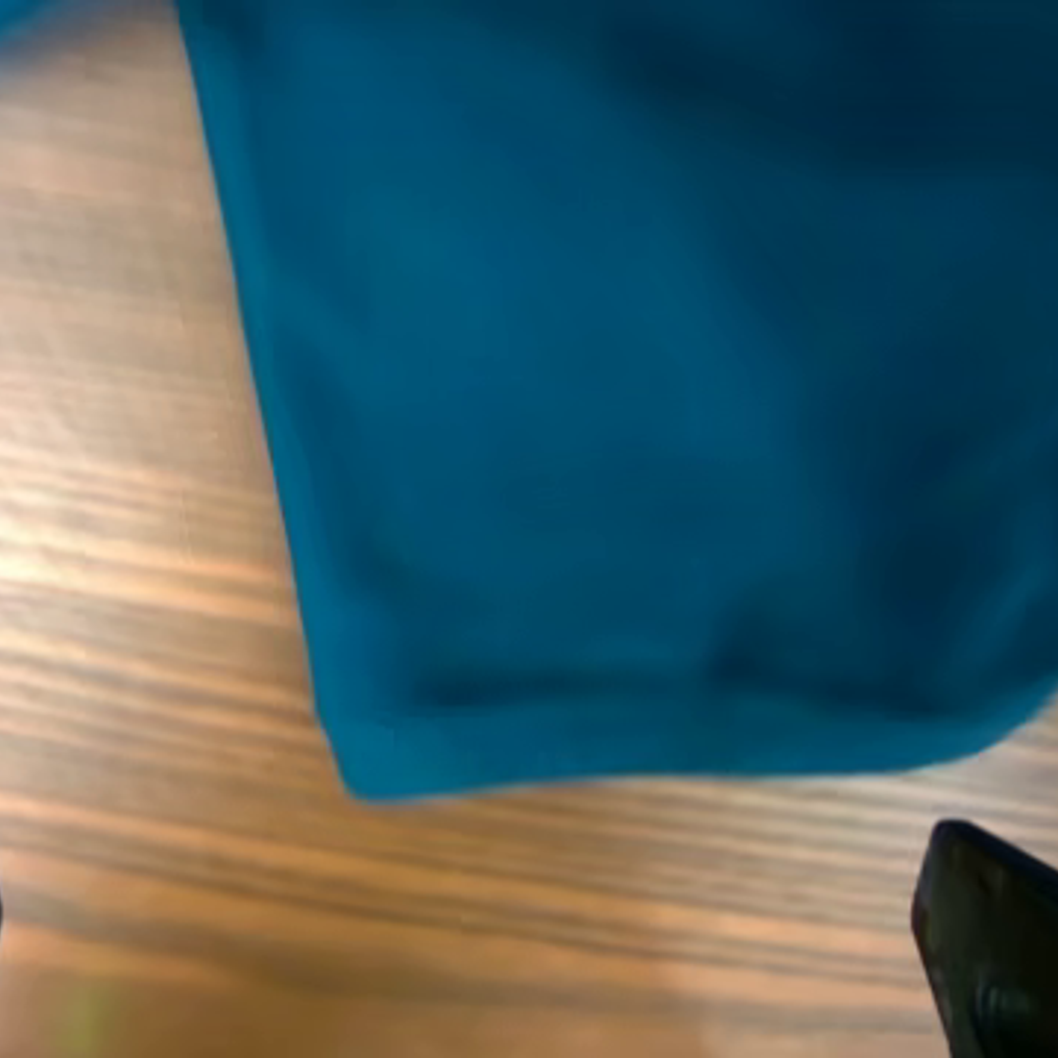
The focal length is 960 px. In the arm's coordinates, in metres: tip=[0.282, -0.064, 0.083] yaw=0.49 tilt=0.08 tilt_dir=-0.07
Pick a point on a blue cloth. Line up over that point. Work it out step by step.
Blue cloth: pixel (824, 324)
Spot straight below the gripper: (429, 497)
Error right in the picture ≈ 0.067 m
Error up in the picture ≈ 0.030 m
Picture right, in the arm's axes = (cos(yaw), sin(yaw)) = (cos(0.49), sin(0.49)) = (0.882, 0.471)
Picture up, in the arm's axes = (-sin(yaw), cos(yaw)) = (-0.471, 0.882)
Move = error right · picture right + error up · picture up = 0.067 · (0.882, 0.471) + 0.030 · (-0.471, 0.882) = (0.045, 0.058) m
New position = tip + move = (0.282, -0.064) + (0.045, 0.058) = (0.327, -0.006) m
Length of the move = √(0.045² + 0.058²) = 0.073 m
Lined up before the move (within 0.02 m)? 0.073 ≥ 0.02, so no
